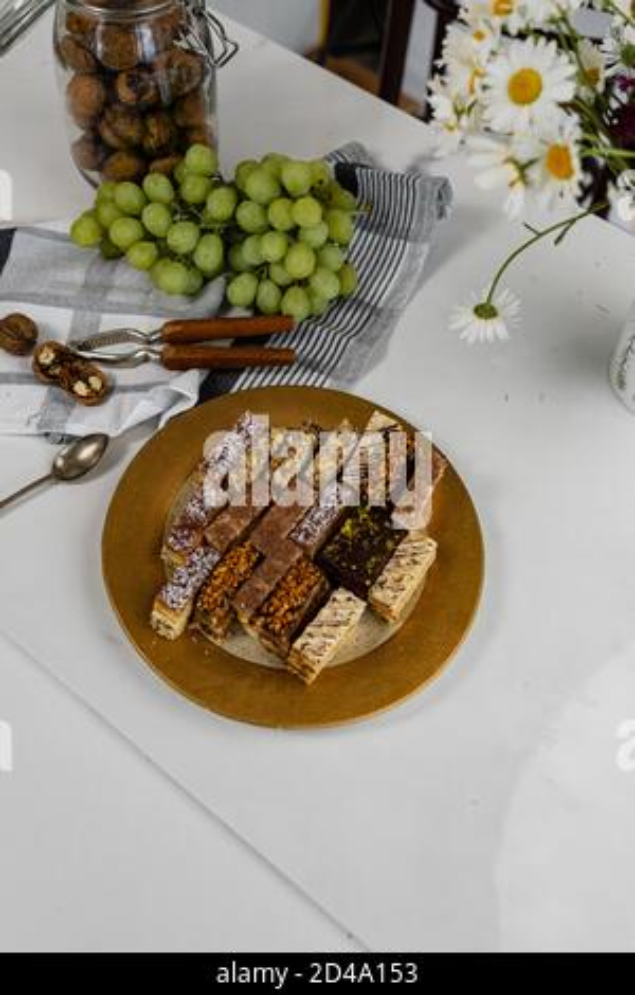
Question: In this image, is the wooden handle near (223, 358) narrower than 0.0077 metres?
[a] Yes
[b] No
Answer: b

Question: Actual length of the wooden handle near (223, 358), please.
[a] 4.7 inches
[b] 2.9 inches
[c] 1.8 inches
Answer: a

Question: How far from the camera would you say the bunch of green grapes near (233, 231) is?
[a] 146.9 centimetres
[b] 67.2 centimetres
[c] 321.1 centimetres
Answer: a

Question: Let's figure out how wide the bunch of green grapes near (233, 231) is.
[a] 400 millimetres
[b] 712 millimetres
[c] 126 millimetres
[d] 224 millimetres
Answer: c

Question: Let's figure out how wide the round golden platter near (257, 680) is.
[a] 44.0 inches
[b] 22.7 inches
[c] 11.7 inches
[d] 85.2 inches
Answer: c

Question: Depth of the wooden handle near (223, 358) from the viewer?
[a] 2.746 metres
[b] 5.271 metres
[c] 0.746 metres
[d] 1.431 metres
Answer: d

